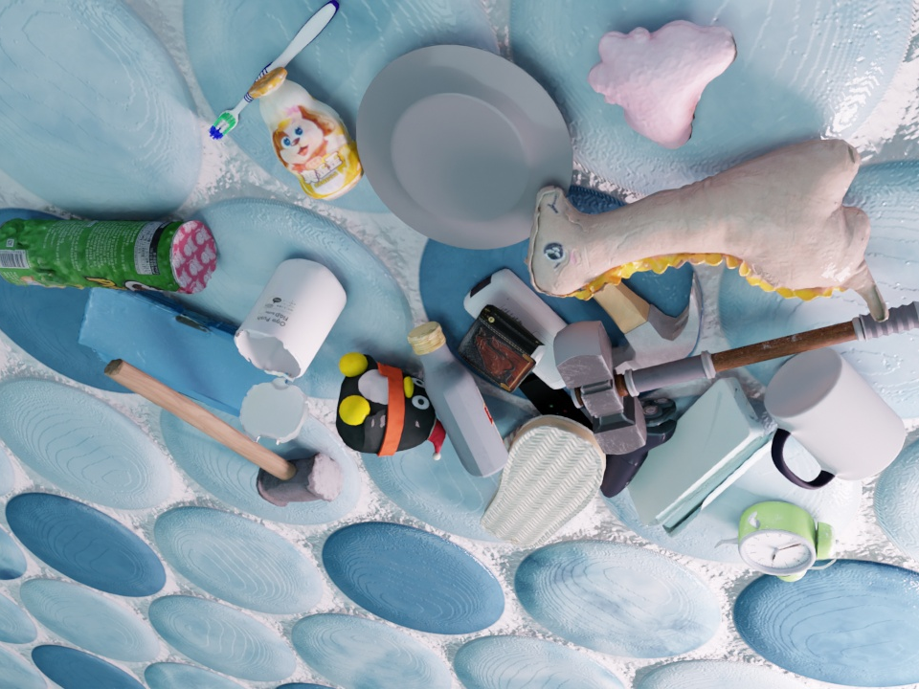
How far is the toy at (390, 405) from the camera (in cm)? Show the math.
Edge pixels: (336, 427), (443, 427)
Physical size across the view ≈ 11.4 cm
Size in pixels = 443 − 336 = 107 px
Focal length ≈ 880 px
Depth = focal length × physical size ÷ size in pixels = 880 × 11.4 ÷ 107 = 93.8 cm
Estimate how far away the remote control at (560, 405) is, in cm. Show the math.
Edge pixels: (518, 388), (593, 426)
Physical size across the view ≈ 8.8 cm
Size in pixels = √((593 − 518)² + (426 − 388)²) = 84 px
Depth = focal length × physical size ÷ size in pixels = 880 × 8.8 ÷ 84 = 92.2 cm
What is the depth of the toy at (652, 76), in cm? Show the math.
Edge pixels: (721, 26), (655, 142)
Physical size across the view ≈ 9.6 cm
Size in pixels = √((721 − 655)² + (142 − 26)²) = 133 px
Depth = focal length × physical size ÷ size in pixels = 880 × 9.6 ÷ 133 = 63.5 cm
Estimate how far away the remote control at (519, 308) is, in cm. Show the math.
Edge pixels: (465, 296), (564, 386)
Physical size across the view ≈ 12.9 cm
Size in pixels = √((564 − 465)² + (386 − 296)²) = 134 px
Depth = focal length × physical size ÷ size in pixels = 880 × 12.9 ÷ 134 = 84.7 cm
